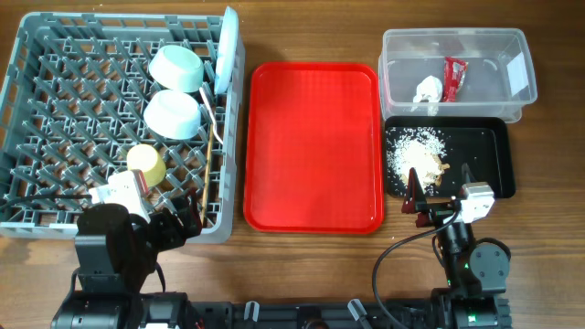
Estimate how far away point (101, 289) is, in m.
0.484
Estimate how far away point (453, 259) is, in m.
0.665
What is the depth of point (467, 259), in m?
0.598
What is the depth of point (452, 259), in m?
0.666
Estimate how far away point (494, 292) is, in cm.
57.8
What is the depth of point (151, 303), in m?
0.689
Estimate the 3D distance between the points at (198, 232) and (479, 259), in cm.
40.5
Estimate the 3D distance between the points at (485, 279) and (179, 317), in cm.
46.8
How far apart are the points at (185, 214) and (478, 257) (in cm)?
42.3
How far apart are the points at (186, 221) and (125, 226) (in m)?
0.134
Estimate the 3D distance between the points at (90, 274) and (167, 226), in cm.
13.4
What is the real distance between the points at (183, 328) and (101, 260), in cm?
28.3
